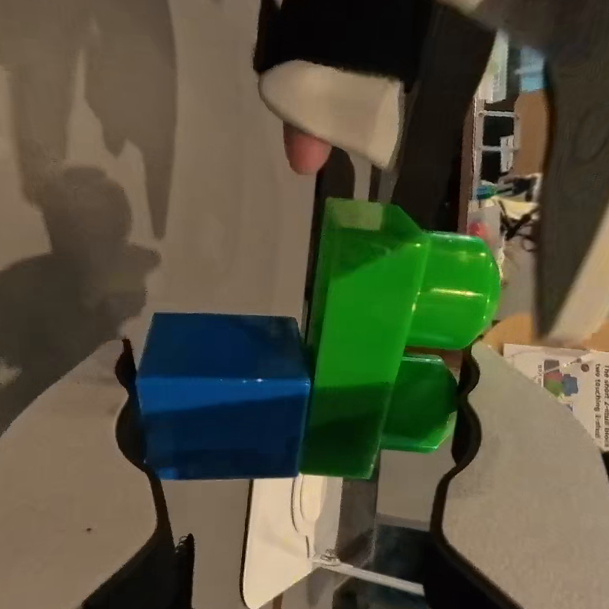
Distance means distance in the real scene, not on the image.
**Measure point 369,597 to point 208,8, straight line.**
3.753 metres

**Measure point 121,483 to point 255,540, straight line.**
0.296 metres

**Measure point 317,433 to point 343,376, straight line.**
0.017 metres

**Could you estimate how far point 343,376 is from the camera?**
0.104 metres

**Say the depth of point 121,483.**
0.075 metres

**Give me the range from the camera to point 208,8.**
0.308 metres

**How much distance separates the camera from point 317,433?**
0.110 metres

